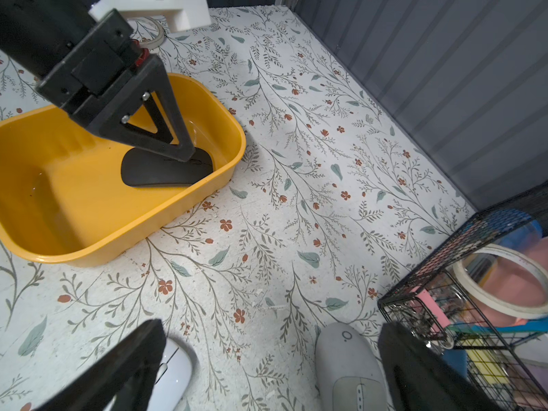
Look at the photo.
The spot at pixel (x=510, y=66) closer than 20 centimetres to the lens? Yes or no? no
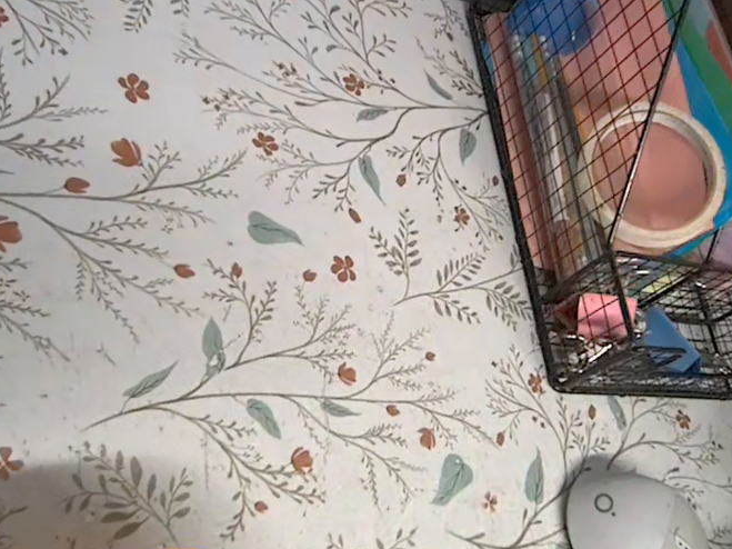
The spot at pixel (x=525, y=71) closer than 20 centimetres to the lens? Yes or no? no
